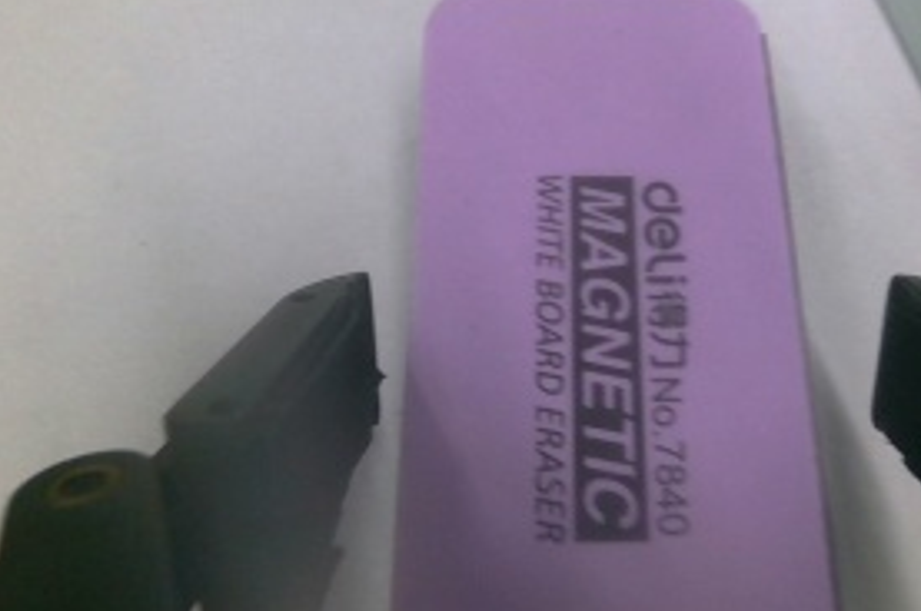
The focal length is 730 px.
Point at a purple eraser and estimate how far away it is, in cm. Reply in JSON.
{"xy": [613, 523], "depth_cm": 7.3}
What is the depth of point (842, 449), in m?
0.113
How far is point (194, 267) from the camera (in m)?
0.121
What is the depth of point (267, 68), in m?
0.135
